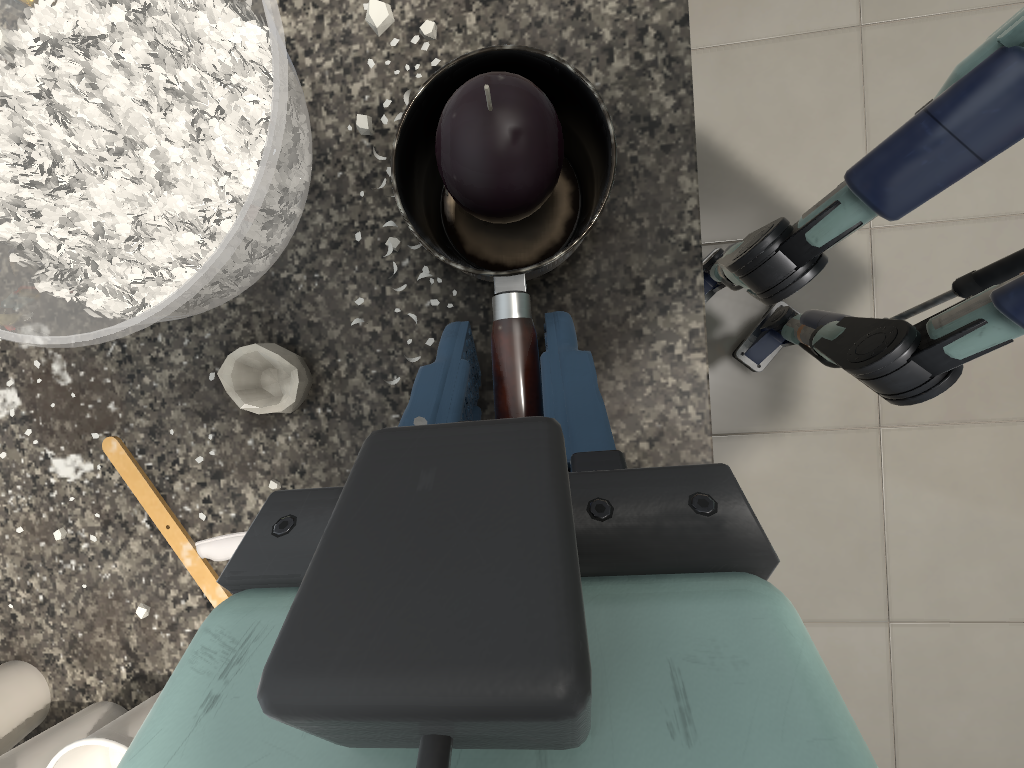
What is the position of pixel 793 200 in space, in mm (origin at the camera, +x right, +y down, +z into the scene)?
(649, -423, 856)

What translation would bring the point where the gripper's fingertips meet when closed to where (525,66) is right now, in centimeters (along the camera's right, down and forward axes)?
(0.6, -10.3, -1.7)

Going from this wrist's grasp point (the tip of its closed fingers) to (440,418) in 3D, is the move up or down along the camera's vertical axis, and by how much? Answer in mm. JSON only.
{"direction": "down", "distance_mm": 26}

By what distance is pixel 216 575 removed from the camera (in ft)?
0.62

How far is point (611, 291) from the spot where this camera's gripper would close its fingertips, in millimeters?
54

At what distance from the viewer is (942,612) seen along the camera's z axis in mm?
848

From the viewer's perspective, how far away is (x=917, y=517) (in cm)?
84.8

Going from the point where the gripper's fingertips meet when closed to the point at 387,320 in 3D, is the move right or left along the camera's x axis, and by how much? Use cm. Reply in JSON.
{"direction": "left", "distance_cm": 6.0}

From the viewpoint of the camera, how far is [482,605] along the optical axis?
0.04 meters

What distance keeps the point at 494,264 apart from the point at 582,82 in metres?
0.07

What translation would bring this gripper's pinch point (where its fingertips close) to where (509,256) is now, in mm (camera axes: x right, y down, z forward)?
(-1, -42, 13)

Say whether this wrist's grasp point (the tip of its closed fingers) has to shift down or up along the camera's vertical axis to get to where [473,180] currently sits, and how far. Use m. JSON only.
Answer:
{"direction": "up", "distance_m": 0.056}

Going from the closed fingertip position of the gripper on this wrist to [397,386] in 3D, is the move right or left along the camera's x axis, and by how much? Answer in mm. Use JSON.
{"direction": "left", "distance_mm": 55}

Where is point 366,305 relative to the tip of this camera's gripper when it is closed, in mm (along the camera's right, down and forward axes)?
(-70, -22, 23)

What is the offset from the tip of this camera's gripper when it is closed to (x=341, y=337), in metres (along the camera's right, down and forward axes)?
(-0.083, -0.006, 0.024)

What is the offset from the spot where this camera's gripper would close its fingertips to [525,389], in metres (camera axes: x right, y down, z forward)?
(0.005, 0.018, -0.025)

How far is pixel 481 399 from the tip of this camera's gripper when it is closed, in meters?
0.03

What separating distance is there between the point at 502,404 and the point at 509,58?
0.422 ft

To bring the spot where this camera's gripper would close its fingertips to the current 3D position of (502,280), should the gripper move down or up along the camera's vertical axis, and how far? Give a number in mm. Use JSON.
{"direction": "up", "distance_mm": 23}

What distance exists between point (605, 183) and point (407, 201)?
0.08 m
